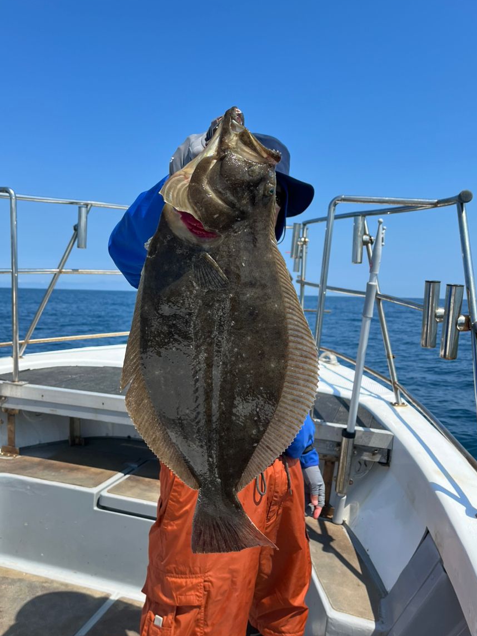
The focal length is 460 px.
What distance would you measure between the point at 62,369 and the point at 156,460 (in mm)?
1425

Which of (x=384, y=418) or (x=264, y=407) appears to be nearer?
(x=264, y=407)

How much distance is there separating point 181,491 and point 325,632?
129cm

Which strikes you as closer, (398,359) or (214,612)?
(214,612)

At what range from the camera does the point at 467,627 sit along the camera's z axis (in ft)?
6.51

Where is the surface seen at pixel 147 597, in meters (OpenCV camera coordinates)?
(-0.37, 1.12, 1.84)

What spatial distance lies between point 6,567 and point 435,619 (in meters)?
3.14

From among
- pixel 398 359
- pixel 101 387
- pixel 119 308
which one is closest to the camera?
pixel 101 387

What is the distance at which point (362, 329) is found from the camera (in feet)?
9.82

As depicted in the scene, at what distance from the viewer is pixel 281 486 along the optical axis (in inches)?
78.8

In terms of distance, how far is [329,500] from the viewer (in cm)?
353

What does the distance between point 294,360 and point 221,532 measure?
2.07 ft

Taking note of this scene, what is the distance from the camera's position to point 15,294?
387 cm

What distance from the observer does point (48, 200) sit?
4.38 meters

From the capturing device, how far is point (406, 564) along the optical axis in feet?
8.43

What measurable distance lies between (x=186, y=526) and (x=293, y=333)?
88 centimetres

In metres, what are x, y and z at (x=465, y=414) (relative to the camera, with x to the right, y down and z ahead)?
(4.68, 1.99, 9.50)

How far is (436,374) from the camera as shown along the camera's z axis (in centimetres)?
1441

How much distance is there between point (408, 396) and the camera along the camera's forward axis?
356 centimetres

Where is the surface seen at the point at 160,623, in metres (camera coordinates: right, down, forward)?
(-0.30, 1.16, 1.73)

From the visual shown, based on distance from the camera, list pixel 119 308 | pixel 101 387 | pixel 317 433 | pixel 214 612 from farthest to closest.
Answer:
pixel 119 308 > pixel 101 387 > pixel 317 433 > pixel 214 612

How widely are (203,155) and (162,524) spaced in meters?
1.38

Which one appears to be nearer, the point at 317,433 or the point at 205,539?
the point at 205,539
